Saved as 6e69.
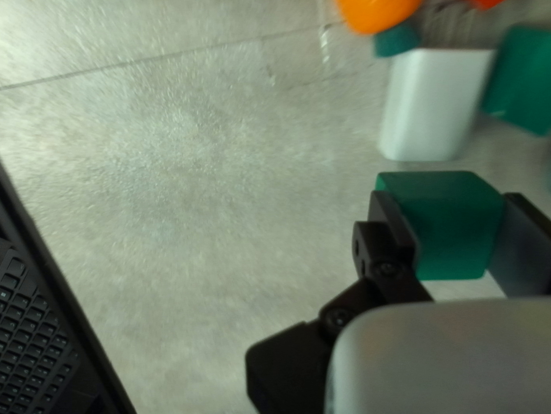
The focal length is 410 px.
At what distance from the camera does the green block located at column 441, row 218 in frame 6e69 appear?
Roughly 14.9 cm.
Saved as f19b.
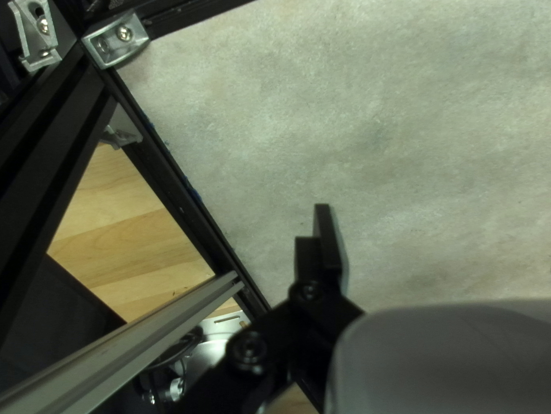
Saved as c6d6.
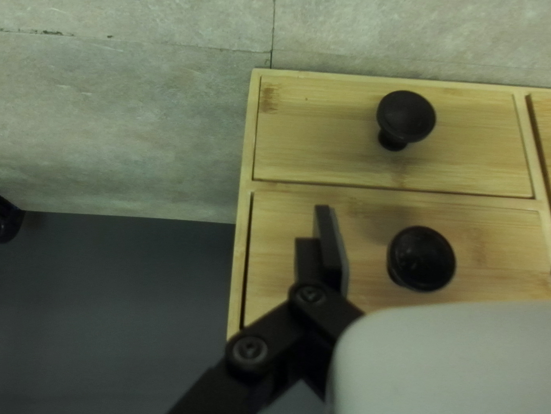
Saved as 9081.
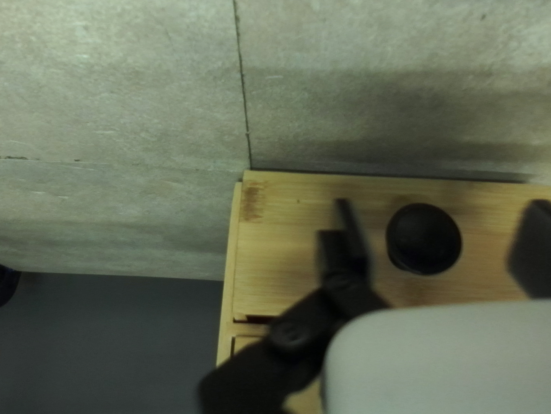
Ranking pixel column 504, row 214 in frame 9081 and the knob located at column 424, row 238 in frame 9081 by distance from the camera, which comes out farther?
That's the knob located at column 424, row 238 in frame 9081.
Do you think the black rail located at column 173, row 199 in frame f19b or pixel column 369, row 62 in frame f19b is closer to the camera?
Pretty sure it's pixel column 369, row 62 in frame f19b.
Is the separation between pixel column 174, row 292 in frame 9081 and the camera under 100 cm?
Yes
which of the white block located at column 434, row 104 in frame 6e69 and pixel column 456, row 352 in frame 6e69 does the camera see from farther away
The white block located at column 434, row 104 in frame 6e69, it's more distant.
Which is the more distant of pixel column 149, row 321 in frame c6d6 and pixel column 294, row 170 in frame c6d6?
Pixel column 149, row 321 in frame c6d6 is the more distant one.
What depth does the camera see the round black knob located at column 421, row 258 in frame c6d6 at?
Estimated at 17.7 cm.
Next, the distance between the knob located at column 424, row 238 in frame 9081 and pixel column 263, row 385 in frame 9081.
That's roughly 12.6 cm.
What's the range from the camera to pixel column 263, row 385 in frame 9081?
9.1 cm.
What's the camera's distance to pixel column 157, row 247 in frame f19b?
The depth is 37.8 cm.
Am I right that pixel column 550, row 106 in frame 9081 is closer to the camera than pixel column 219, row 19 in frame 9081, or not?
No
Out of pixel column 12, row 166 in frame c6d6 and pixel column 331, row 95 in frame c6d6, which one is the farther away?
Pixel column 12, row 166 in frame c6d6 is the farther one.
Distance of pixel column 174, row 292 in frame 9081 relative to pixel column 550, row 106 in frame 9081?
I get 45.5 cm.
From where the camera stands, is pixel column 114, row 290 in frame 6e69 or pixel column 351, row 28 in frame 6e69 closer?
The nearer one is pixel column 351, row 28 in frame 6e69.
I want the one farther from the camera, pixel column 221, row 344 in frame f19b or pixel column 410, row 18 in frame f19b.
pixel column 221, row 344 in frame f19b
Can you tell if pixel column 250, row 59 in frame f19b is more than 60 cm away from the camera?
No
